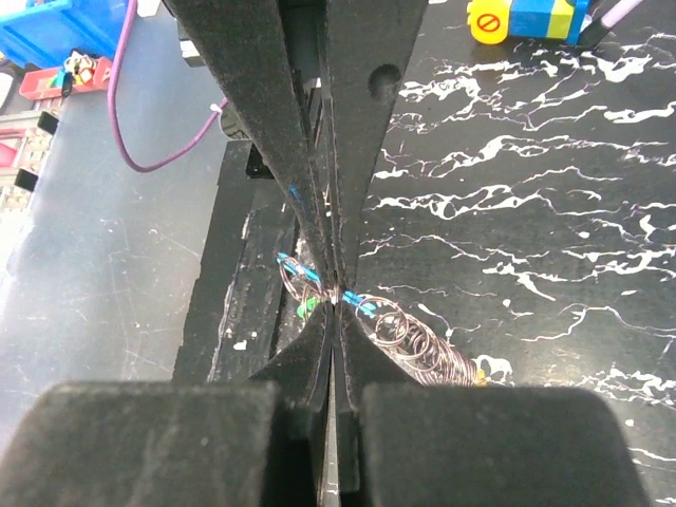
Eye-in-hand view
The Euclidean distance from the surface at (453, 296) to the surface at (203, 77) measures 48.6 centimetres.
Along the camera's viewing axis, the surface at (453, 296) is 39.0 centimetres out.
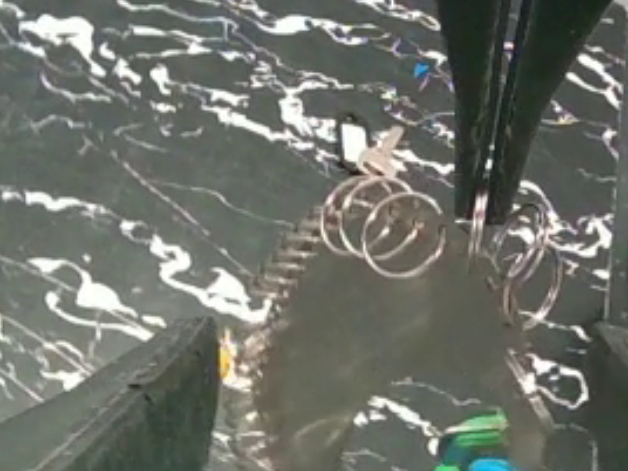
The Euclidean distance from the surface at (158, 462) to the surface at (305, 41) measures 50.3 centimetres.
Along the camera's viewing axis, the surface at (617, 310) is 51.2 centimetres out.
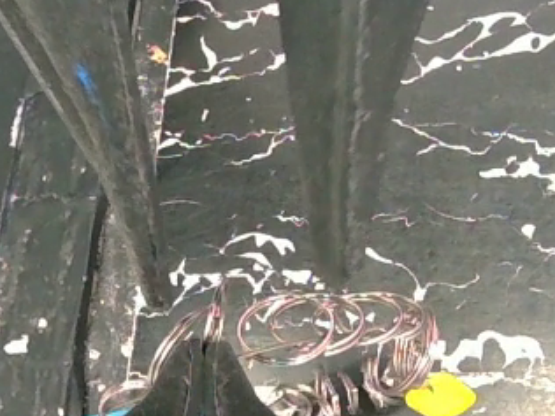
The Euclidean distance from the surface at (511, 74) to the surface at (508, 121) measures 2.6 centimetres.
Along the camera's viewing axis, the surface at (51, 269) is 39.3 centimetres out.
